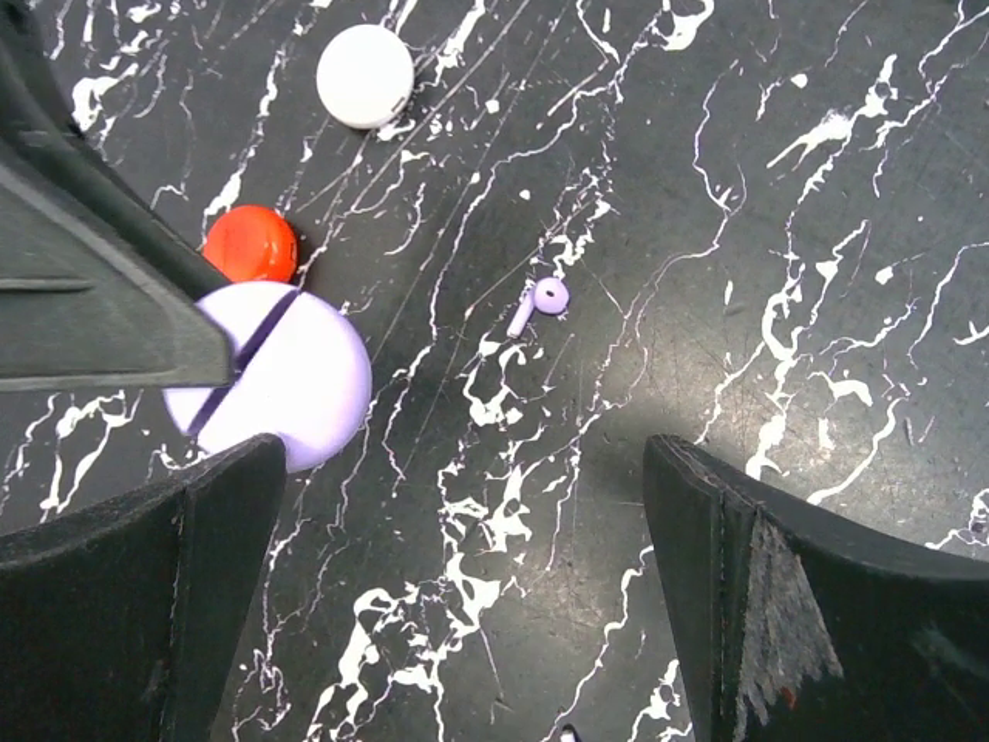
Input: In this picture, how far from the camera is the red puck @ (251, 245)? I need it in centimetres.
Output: 30.1 centimetres.
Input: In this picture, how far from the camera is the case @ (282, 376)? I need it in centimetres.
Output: 14.7 centimetres.
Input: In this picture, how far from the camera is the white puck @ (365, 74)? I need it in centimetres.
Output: 29.3 centimetres.
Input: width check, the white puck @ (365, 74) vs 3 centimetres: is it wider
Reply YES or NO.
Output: YES.
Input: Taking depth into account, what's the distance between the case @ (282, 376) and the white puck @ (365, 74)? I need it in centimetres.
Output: 20.8 centimetres.
